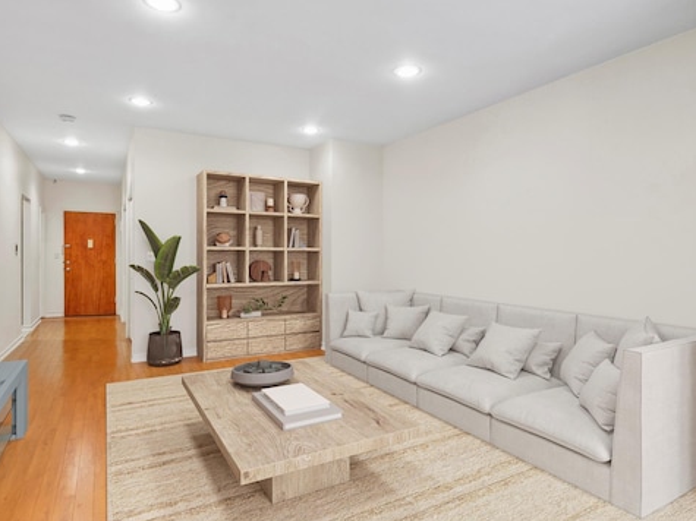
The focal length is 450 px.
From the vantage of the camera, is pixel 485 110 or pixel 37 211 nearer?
pixel 485 110

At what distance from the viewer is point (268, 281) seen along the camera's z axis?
17.9ft

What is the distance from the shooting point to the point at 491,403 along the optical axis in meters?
2.82

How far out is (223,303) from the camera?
514cm

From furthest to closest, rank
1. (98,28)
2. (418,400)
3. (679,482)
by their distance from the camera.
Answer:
(418,400), (98,28), (679,482)

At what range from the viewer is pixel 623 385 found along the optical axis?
214 centimetres

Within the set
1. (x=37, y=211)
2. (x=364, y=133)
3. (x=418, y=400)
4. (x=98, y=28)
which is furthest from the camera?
(x=37, y=211)

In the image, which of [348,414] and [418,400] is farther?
[418,400]

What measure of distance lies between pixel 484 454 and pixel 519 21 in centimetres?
258

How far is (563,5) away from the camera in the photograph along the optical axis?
242 centimetres

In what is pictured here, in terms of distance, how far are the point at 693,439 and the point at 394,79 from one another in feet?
9.78

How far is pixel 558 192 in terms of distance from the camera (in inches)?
137

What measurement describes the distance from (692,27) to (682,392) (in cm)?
214

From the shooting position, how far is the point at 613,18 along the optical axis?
2566mm

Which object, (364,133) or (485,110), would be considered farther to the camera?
(364,133)

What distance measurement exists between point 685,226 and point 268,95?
126 inches

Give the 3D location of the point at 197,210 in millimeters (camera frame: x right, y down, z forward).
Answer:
(-1765, -594, 5200)

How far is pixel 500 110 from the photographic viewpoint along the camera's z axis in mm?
3998

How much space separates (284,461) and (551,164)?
9.79 feet

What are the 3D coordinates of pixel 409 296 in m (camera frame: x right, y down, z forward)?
(0.67, 0.39, 4.91)

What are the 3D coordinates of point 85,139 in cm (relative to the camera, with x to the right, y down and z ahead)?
(-316, -146, 534)

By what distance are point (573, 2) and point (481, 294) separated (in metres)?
2.48

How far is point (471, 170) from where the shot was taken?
4.30m
